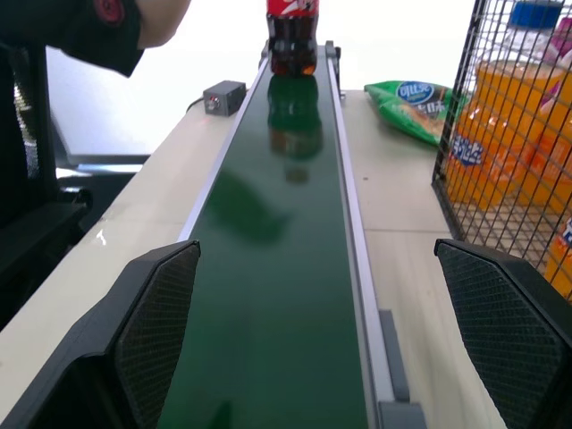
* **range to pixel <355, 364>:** 0.132 meters
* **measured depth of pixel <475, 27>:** 0.270 meters
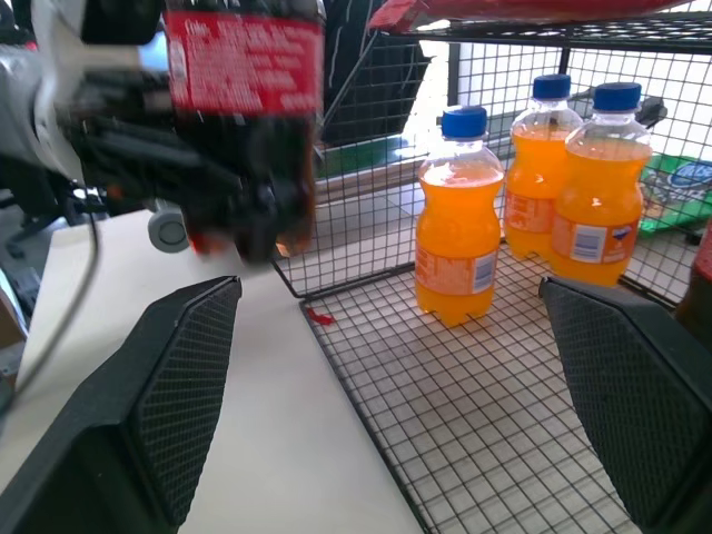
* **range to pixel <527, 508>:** 0.228 meters
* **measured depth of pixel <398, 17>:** 0.256 meters
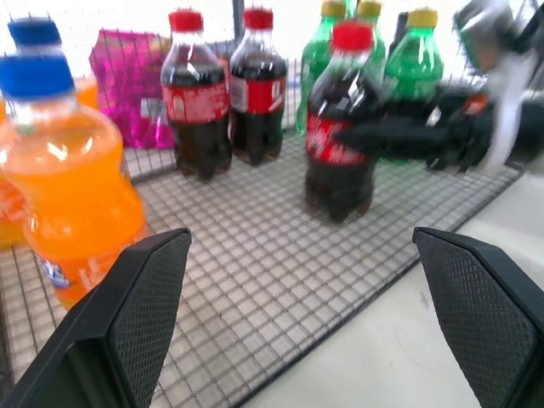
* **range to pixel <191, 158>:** 0.339 meters
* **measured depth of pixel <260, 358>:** 0.205 meters
